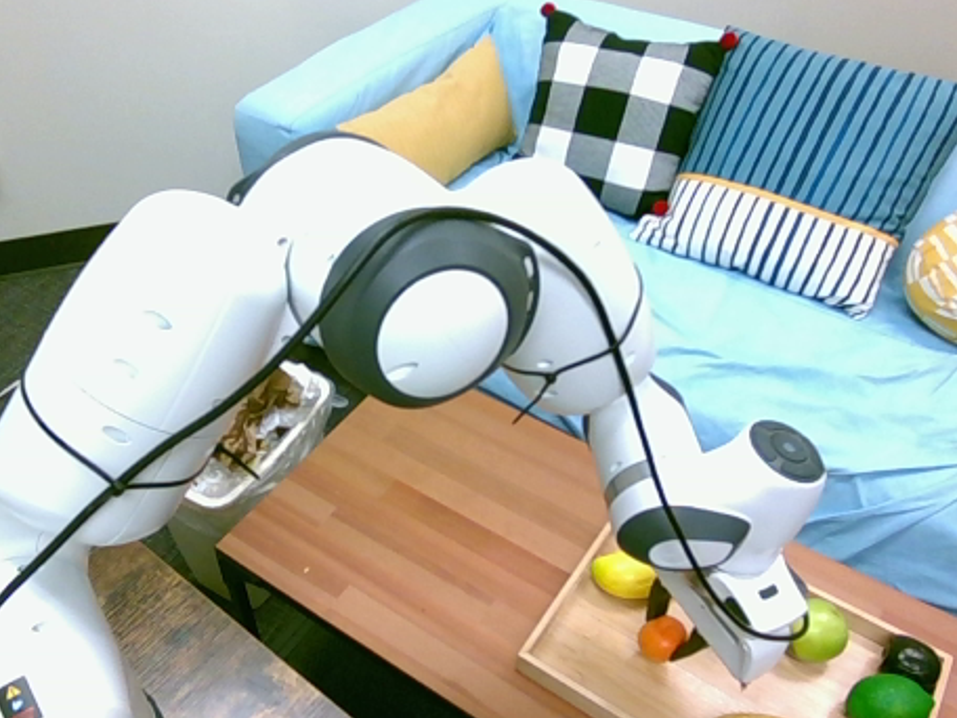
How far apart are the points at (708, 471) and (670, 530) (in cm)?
6.1
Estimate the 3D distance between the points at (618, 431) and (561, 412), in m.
0.04
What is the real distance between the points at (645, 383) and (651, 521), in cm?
21.1
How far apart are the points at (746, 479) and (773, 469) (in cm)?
2.3
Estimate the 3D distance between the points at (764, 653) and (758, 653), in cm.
0.6
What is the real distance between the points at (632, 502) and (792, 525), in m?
0.14
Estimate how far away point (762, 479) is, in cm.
70.6
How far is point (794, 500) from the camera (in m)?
0.71
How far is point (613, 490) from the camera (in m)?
0.77
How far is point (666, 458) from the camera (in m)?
0.74
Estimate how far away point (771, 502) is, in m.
0.71
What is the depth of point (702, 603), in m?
0.88
